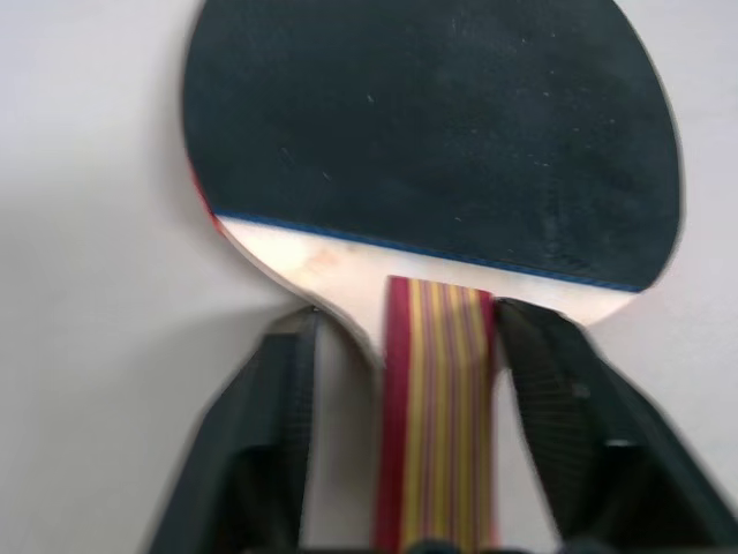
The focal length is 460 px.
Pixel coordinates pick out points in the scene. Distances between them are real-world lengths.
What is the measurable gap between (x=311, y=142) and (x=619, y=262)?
0.096 m

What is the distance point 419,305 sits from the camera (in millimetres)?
107

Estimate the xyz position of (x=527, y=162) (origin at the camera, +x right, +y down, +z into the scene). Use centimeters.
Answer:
(5.0, -3.5, 13.9)

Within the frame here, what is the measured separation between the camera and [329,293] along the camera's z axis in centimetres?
10.9

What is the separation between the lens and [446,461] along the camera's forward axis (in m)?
0.092

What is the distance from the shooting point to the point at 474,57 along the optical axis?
148 millimetres

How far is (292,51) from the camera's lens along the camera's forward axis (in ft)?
0.432

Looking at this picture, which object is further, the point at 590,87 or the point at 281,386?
the point at 590,87

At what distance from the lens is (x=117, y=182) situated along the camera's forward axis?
124 mm

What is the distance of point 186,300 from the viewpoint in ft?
0.378

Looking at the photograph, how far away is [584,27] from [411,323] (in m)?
0.141

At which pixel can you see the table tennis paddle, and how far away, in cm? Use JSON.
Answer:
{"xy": [427, 128], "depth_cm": 13.1}

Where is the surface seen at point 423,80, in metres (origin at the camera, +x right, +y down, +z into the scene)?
(0.018, -0.059, 0.138)

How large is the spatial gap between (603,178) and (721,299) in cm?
5.6

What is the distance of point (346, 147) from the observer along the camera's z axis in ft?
0.405

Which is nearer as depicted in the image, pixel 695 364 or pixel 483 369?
pixel 483 369

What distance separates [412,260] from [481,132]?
50 millimetres

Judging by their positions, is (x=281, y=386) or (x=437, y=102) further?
(x=437, y=102)
